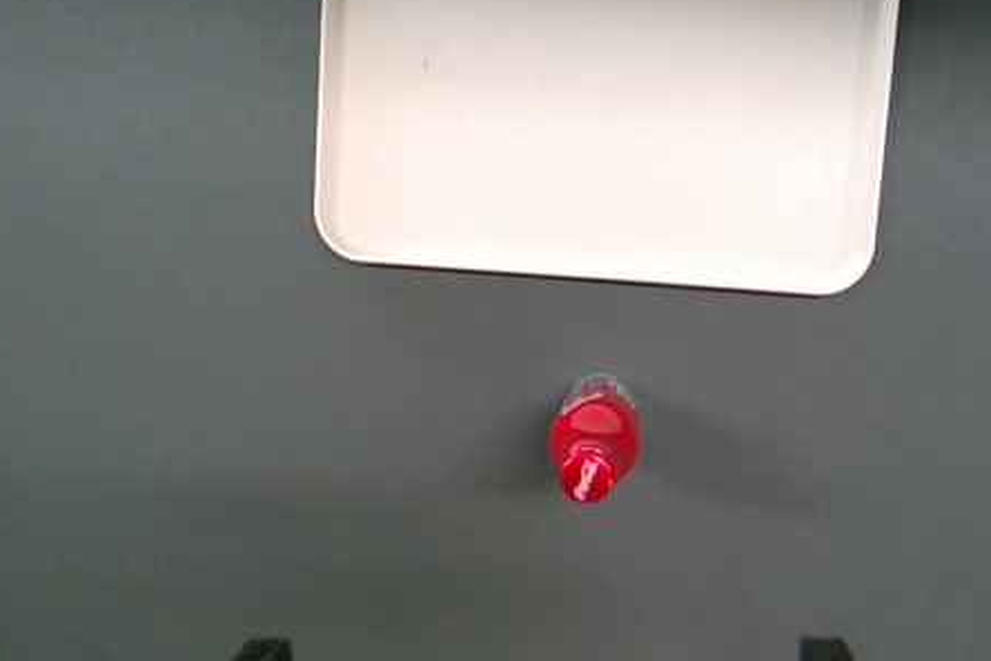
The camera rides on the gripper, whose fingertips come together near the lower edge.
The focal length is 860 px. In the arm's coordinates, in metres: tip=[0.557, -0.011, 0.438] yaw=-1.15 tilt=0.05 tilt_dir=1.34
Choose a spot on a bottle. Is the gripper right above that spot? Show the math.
Bottle: at (597, 423)
Going straight down, the gripper lands at: (602, 385)
Gap right in the image ≈ -0.001 m
Gap up in the image ≈ -0.013 m
Image right, in the arm's axes = (cos(yaw), sin(yaw)) = (cos(-1.15), sin(-1.15)) = (0.408, -0.913)
Image up, in the arm's axes = (-sin(yaw), cos(yaw)) = (0.913, 0.408)
Move = gap right × image right + gap up × image up = -0.001 × (0.408, -0.913) + (-0.013) × (0.913, 0.408) = (-0.012, -0.004) m
Target = tip + move = (0.557, -0.011) + (-0.012, -0.004) = (0.545, -0.015) m
Length of the move = √((-0.012)² + (-0.004)²) = 0.013 m
Lined up (within 0.02 m)? 0.013 < 0.02, so yes
